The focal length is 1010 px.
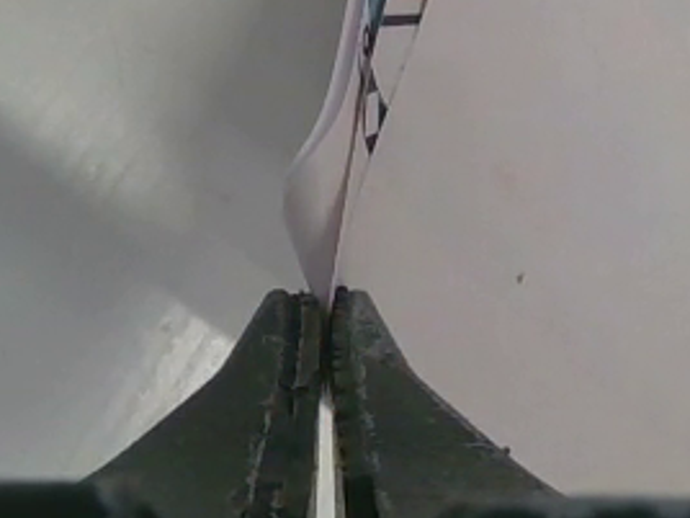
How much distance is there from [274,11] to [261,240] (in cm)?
4.2

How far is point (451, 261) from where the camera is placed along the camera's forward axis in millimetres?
207

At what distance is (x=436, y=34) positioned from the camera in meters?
0.198

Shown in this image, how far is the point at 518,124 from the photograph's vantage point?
210 millimetres

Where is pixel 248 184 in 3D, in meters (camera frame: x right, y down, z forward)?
(-0.018, -0.014, 0.182)

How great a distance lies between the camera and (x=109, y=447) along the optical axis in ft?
0.583

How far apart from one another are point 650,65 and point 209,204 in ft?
0.355

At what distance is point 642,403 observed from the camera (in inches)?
9.34

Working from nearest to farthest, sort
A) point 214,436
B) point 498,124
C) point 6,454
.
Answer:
point 214,436 < point 6,454 < point 498,124

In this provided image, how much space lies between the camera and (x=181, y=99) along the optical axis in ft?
0.572

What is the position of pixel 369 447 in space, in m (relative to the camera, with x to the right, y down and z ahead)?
(0.002, 0.016, 0.088)

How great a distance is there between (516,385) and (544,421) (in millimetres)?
12

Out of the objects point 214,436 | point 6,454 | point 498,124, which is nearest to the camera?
point 214,436

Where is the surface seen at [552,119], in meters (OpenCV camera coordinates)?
(0.044, -0.030, 0.215)

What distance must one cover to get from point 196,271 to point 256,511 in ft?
0.365

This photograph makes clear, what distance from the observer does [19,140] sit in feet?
0.536

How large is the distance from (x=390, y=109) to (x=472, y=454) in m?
0.116

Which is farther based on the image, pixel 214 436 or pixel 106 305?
pixel 106 305

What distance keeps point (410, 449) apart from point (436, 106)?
12.2 centimetres

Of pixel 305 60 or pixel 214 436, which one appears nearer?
pixel 214 436

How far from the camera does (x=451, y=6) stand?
0.199m

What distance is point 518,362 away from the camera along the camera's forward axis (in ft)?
0.716
